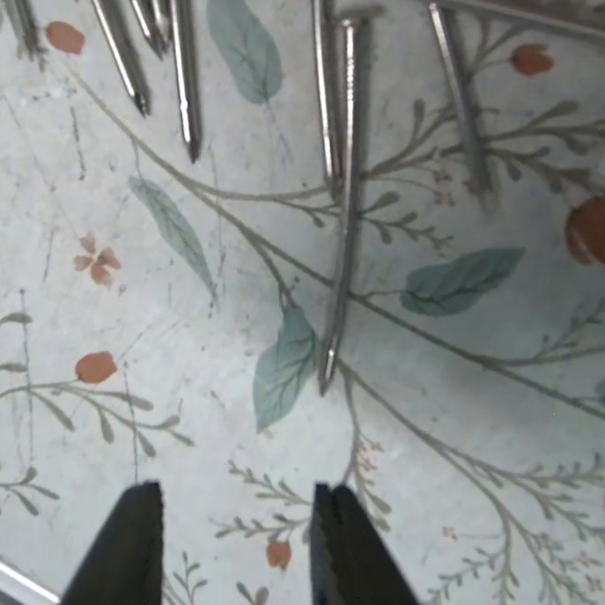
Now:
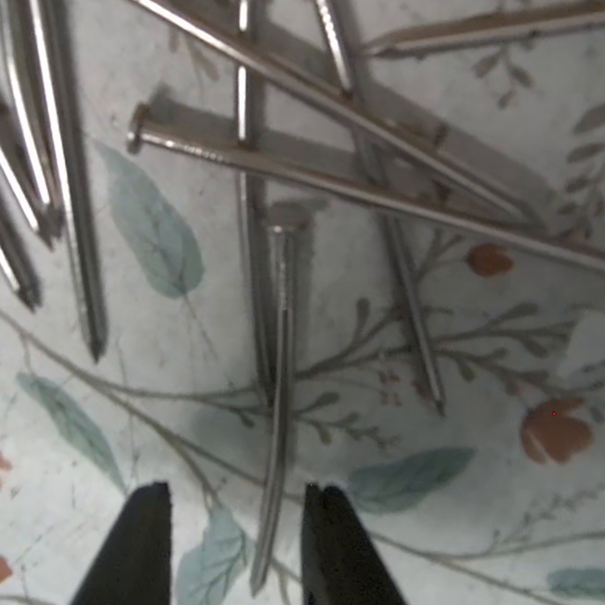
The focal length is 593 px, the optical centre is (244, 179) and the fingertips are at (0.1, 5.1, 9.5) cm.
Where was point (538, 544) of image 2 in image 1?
[586, 351]
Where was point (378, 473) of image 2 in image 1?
[434, 273]
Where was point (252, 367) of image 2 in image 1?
[322, 169]
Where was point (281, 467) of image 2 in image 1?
[347, 267]
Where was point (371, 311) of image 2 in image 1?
[426, 112]
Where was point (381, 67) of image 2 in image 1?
out of view
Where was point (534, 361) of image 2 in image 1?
[575, 159]
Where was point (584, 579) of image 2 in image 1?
out of view
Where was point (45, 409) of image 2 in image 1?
[149, 210]
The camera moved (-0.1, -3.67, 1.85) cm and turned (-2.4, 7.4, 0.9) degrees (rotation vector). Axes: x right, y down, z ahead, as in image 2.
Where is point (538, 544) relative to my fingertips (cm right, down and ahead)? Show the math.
Match in image 1: (586, 351)
Lens distortion: small
Without the rotation = (586, 351) rotated by (2.4, -7.4, -0.9) degrees = (490, 310)
Shift in y = 310 − 544 = -234 px
Pixels from centre = 310 − 179 = 131 px
Depth = (focal length × move down − pixels from centre × move ahead) / shift = (593 × (-3.67) − 131 × 1.85) / (-234) = (-2176.31 − 242.35) / (-234) = -2418.66 / (-234) = 10.3 cm
Right of the camera ≈ 5.1 cm
Down from the camera ≈ 5.9 cm
Offset = (right, down, depth) − fingertips = (5.1, 5.9, 10.3) − (0.1, 5.1, 9.5) = (5.0, 0.8, 0.8) cm
Would closing now pinch that exact spot? no
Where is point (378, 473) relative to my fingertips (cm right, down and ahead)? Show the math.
Match in image 1: (434, 273)
Lens distortion: small
Without the rotation = (434, 273) rotated by (2.4, -7.4, -0.9) degrees = (353, 243)
Shift in y = 243 − 473 = -230 px
Pixels from centre = 243 − 179 = 64 px
Depth = (focal length × move down − pixels from centre × move ahead) / shift = (593 × (-3.67) − 64 × 1.85) / (-230) = (-2176.31 − 118.4) / (-230) = -2294.71 / (-230) = 10.0 cm
Right of the camera ≈ 2.3 cm
Down from the camera ≈ 4.6 cm
Offset = (right, down, depth) − fingertips = (2.3, 4.6, 10.0) − (0.1, 5.1, 9.5) = (2.2, -0.5, 0.5) cm
Would closing now pinch that exact spot? maybe
